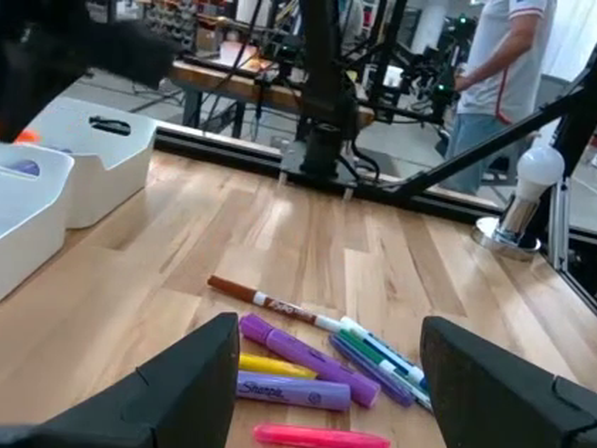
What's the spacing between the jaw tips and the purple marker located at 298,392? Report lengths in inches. 9 inches.
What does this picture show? A gripper reaches toward a pile of colorful markers and pens on a wooden table in a workshop-like room.
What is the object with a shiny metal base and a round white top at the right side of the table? A lamp with a light bulb
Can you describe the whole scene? Several markers and pens lie in a loose pile on a light wooden tabletop, between the dark fingers of a gripper. White bins sit on the left side of the table, and a lamp with a white bulb stands on the right. Behind the table are black robotic equipment, cables and a person in a white shirt.
